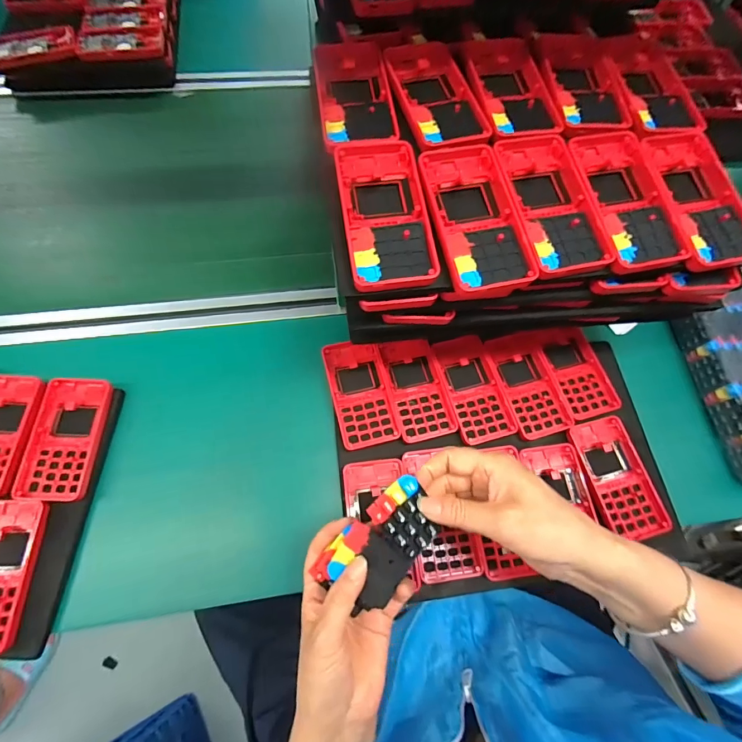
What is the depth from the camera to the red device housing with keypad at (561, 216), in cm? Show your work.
Edges: (527, 137), (579, 275)
Real size parallel to the image plane: about 11.6 cm
Size in pixels = sqrt((579 - 527)^2 + (275 - 137)^2) = 147 px
Focal length: about 390 px
Distance from the camera = focal length * real size / size in pixels = 390 * 11.6 / 147 = 30.8 cm
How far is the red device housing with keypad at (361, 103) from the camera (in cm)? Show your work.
Edges: (343, 42), (361, 141)
Real size parallel to the image plane: about 8.8 cm
Size in pixels = sqrt((361 - 343)^2 + (141 - 42)^2) = 101 px
Distance from the camera = focal length * real size / size in pixels = 390 * 8.8 / 101 = 34.0 cm
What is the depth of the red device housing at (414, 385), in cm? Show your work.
Edges: (402, 341), (431, 439)
Real size parallel to the image plane: about 11.5 cm
Size in pixels = sqrt((431 - 402)^2 + (439 - 341)^2) = 102 px
Distance from the camera = focal length * real size / size in pixels = 390 * 11.5 / 102 = 44.0 cm
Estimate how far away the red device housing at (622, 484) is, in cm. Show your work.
Edges: (587, 422), (647, 539)
Real size parallel to the image plane: about 13.9 cm
Size in pixels = sqrt((647 - 587)^2 + (539 - 422)^2) = 131 px
Distance from the camera = focal length * real size / size in pixels = 390 * 13.9 / 131 = 41.4 cm
